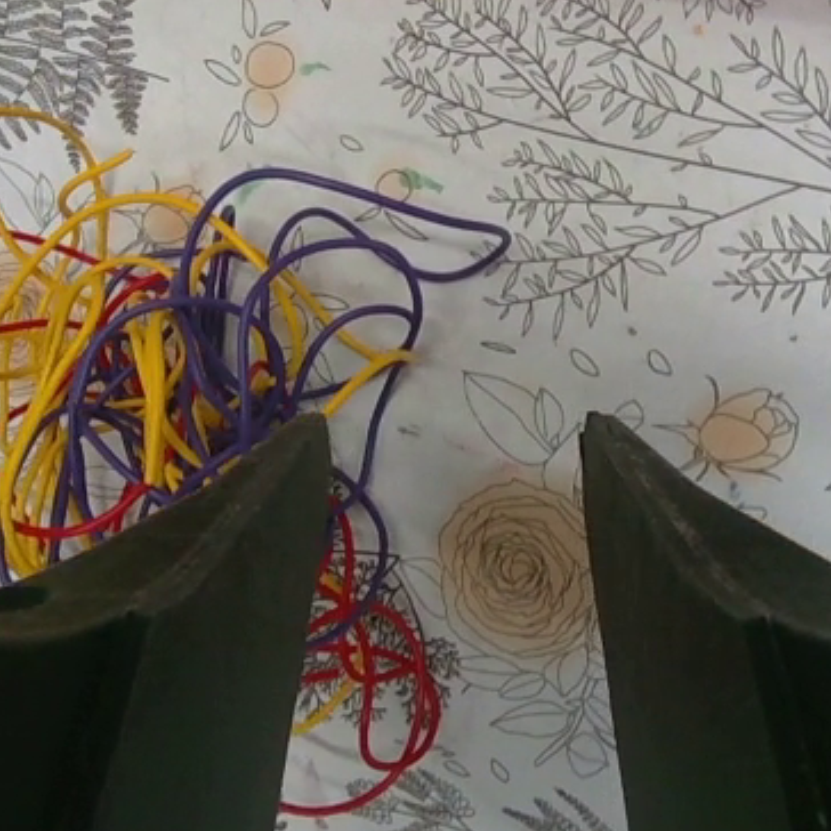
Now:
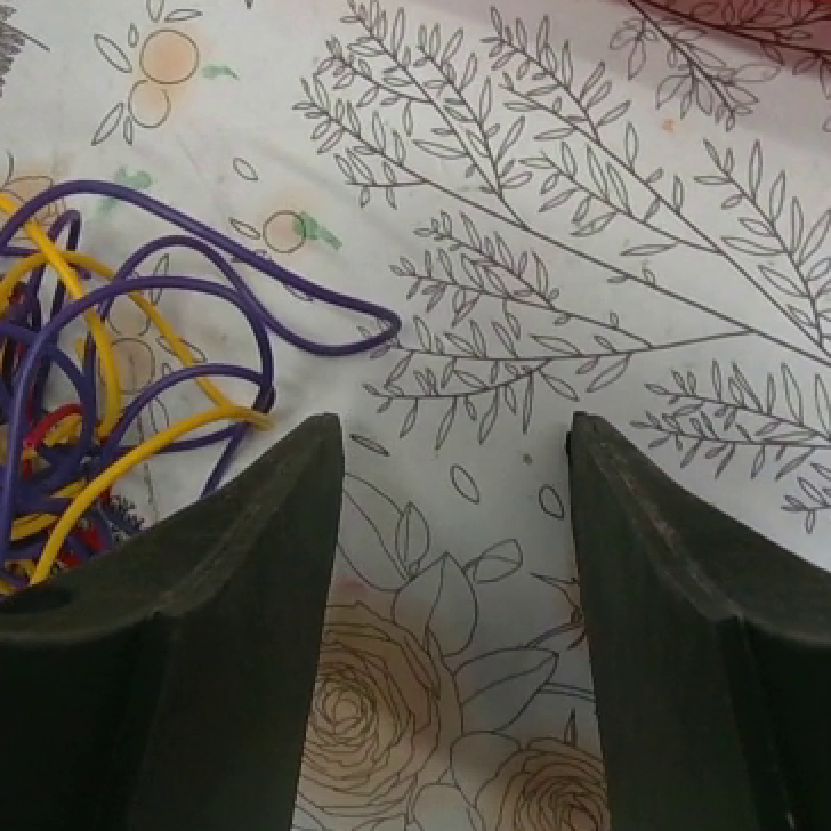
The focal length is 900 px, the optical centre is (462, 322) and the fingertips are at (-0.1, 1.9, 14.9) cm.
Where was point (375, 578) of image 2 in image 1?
[524, 456]
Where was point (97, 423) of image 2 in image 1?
[285, 371]
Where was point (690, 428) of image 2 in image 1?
[764, 277]
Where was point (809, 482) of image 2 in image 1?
out of view
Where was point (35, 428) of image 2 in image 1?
[247, 378]
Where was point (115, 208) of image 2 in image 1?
[252, 198]
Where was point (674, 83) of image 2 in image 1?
out of view
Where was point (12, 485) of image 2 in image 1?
[246, 421]
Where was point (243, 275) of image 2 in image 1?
[367, 230]
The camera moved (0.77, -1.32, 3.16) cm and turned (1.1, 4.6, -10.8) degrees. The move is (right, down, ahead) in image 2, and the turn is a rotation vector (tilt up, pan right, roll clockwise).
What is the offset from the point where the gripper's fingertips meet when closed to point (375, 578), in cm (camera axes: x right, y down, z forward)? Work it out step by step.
In image 1: (524, 456)
Lens distortion: small
Without the rotation = (524, 456) rotated by (-1.1, -4.6, 10.8) degrees = (424, 476)
Parallax in y = 476 - 578 = -102 px
Pixels from centre = 476 - 322 = 154 px
Depth = (focal length * move down - pixels from centre * move ahead) / parallax = (900 * (-1.32) - 154 * 3.16) / (-102) = (-1188 - 486.64) / (-102) = -1674.64 / (-102) = 16.4 cm
Right of the camera = (x - centre x) * depth / focal length = (375 - 462) * 16.4 / 900 = -1.6 cm
Down from the camera = (y - centre y) * depth / focal length = (578 - 322) * 16.4 / 900 = 4.7 cm
Offset = (right, down, depth) - fingertips = (-1.6, 4.7, 16.4) - (-0.1, 1.9, 14.9) = (-1.5, 2.8, 1.5) cm
Between the fingers? no
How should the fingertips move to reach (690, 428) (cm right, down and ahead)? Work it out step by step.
In image 1: (764, 277)
Lens distortion: small
Without the rotation = (764, 277) rotated by (-1.1, -4.6, 10.8) degrees = (687, 344)
Parallax in y = 344 - 428 = -84 px
Pixels from centre = 344 - 322 = 22 px
Depth = (focal length * move down - pixels from centre * move ahead) / parallax = (900 * (-1.32) - 22 * 3.16) / (-84) = (-1188 - 69.52) / (-84) = -1257.52 / (-84) = 15.0 cm
Right of the camera = (x - centre x) * depth / focal length = (690 - 462) * 15.0 / 900 = 3.8 cm
Down from the camera = (y - centre y) * depth / focal length = (428 - 322) * 15.0 / 900 = 1.8 cm
Offset = (right, down, depth) - fingertips = (3.8, 1.8, 15.0) - (-0.1, 1.9, 14.9) = (3.9, -0.1, 0.1) cm
Between the fingers? maybe
